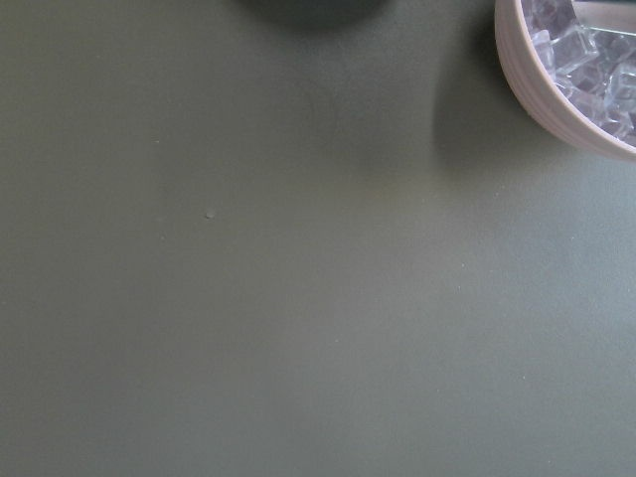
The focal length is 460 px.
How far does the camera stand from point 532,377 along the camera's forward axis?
1.091 feet

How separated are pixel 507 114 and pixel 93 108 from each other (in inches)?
11.53

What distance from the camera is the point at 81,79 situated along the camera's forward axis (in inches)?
12.53

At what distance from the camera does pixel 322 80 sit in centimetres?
32.7

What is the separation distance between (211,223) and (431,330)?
17.4 centimetres

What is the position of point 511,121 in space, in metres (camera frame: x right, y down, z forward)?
(0.139, -0.084, 0.333)

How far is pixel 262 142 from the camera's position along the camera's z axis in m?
0.324

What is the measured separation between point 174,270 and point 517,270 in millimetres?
245

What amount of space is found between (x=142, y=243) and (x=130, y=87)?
109 millimetres

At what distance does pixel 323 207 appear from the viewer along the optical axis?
32.6 centimetres

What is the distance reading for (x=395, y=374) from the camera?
328mm

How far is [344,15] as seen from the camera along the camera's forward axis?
1.074 ft

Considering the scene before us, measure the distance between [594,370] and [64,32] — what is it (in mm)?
448

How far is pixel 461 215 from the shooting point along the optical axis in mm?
331

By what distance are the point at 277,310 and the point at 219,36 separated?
0.648 ft

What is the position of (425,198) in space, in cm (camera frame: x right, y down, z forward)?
(7.6, -2.8, 33.0)

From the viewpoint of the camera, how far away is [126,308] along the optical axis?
319 millimetres

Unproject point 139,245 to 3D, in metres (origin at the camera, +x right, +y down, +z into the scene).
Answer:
(-0.125, 0.006, 0.320)
